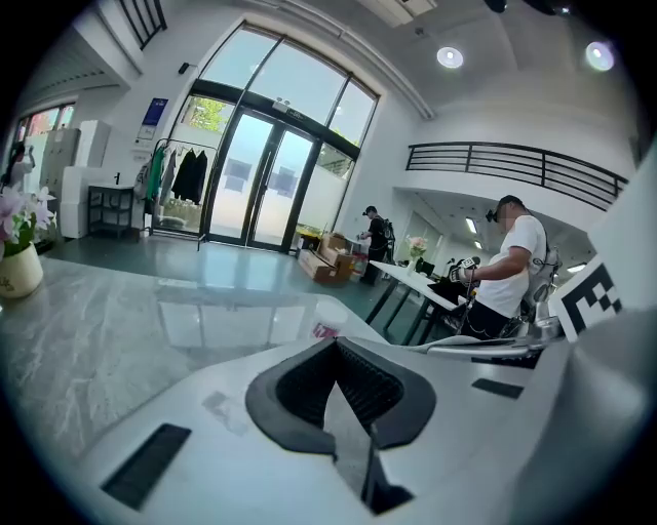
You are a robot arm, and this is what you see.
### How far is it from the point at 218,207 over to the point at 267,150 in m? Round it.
1.3

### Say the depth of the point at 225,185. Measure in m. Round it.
2.1

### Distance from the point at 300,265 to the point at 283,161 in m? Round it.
1.9

